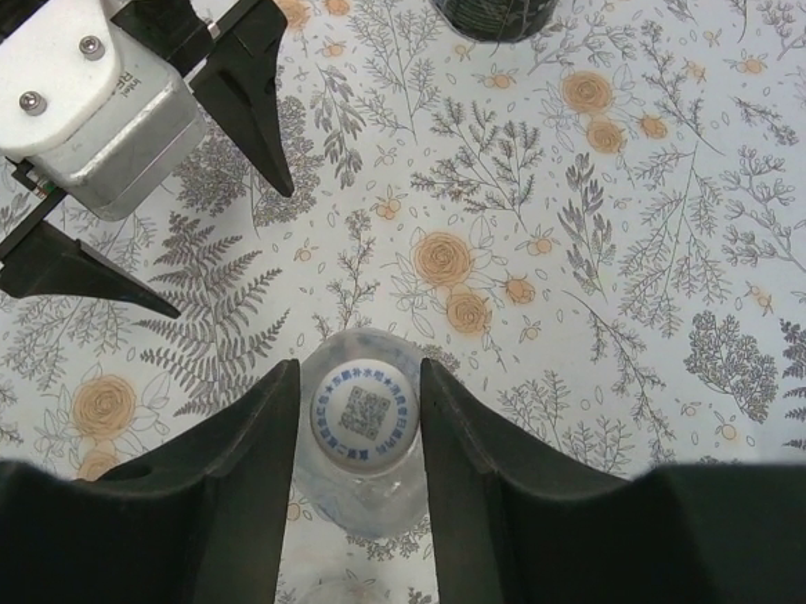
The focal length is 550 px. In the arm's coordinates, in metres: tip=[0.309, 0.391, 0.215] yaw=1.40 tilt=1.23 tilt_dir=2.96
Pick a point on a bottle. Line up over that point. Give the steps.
Bottle: pixel (358, 470)
Where the gripper would land: (358, 379)
Offset right in the picture ≈ 0.000 m
Offset up in the picture ≈ -0.025 m
Picture right, in the arm's axes = (cos(yaw), sin(yaw)) = (cos(1.40), sin(1.40)) = (0.170, 0.985)
Picture up, in the arm's axes = (-sin(yaw), cos(yaw)) = (-0.985, 0.170)
Move = offset right × picture right + offset up × picture up = 0.000 × (0.170, 0.985) + (-0.025) × (-0.985, 0.170) = (0.025, -0.004) m
Goal = tip + move = (0.309, 0.391) + (0.025, -0.004) = (0.334, 0.387) m
Length of the move = √(0.025² + (-0.004)²) = 0.025 m
Lined up to begin with (within 0.02 m)? 0.025 ≥ 0.02, so no
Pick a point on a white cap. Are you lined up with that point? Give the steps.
White cap: pixel (365, 407)
Where the gripper would land: (358, 379)
Offset right in the picture ≈ 0.001 m
Offset up in the picture ≈ -0.008 m
Picture right, in the arm's axes = (cos(yaw), sin(yaw)) = (cos(1.40), sin(1.40)) = (0.170, 0.985)
Picture up, in the arm's axes = (-sin(yaw), cos(yaw)) = (-0.985, 0.170)
Move = offset right × picture right + offset up × picture up = 0.001 × (0.170, 0.985) + (-0.008) × (-0.985, 0.170) = (0.008, 0.000) m
Goal = tip + move = (0.309, 0.391) + (0.008, 0.000) = (0.317, 0.391) m
Length of the move = √(0.008² + 0.000²) = 0.008 m
Lined up (within 0.02 m)? 0.008 < 0.02, so yes
